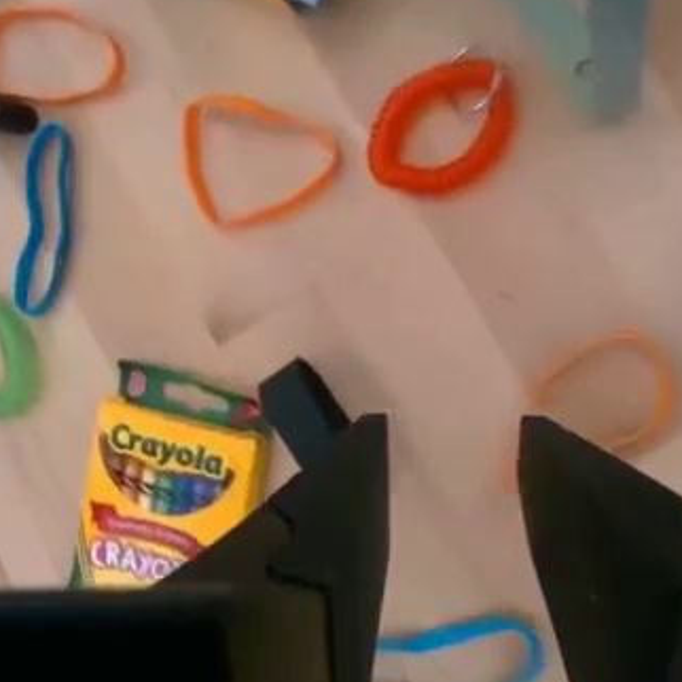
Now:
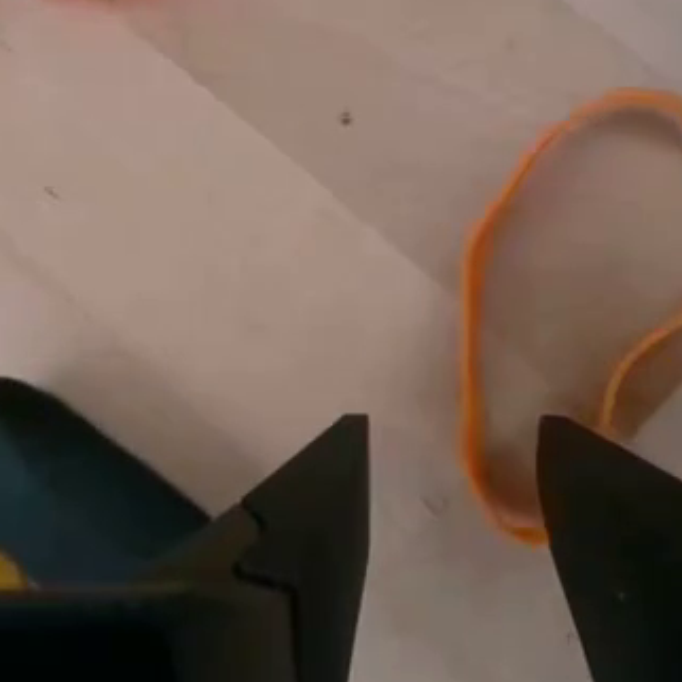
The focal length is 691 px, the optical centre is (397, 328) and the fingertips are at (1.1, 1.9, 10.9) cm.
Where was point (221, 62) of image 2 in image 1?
[456, 248]
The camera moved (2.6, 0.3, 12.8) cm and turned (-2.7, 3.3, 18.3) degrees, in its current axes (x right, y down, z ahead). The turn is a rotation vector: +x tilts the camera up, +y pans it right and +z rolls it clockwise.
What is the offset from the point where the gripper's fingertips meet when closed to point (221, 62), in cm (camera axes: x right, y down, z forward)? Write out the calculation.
Same point in image 1: (456, 248)
Lens distortion: small
Without the rotation = (456, 248) rotated by (2.7, -3.3, -18.3) degrees = (384, 207)
Disparity in x = 384 - 221 = 163 px
Pixels from centre = 384 - 397 = -13 px
Depth = (focal length · move right - pixels from centre · move ahead) / disparity = (691 · 2.6 - (-13) · 12.8) / 163 = (1796.6 - (-166.4)) / 163 = 1963 / 163 = 12.0 cm
Right of the camera = (x - centre x) · depth / focal length = (221 - 397) · 12.0 / 691 = -3.1 cm
Down from the camera = (y - centre y) · depth / focal length = (62 - 328) · 12.0 / 691 = -4.6 cm
Offset = (right, down, depth) - fingertips = (-3.1, -4.6, 12.0) - (1.1, 1.9, 10.9) = (-4.2, -6.5, 1.1) cm
Between the fingers? no
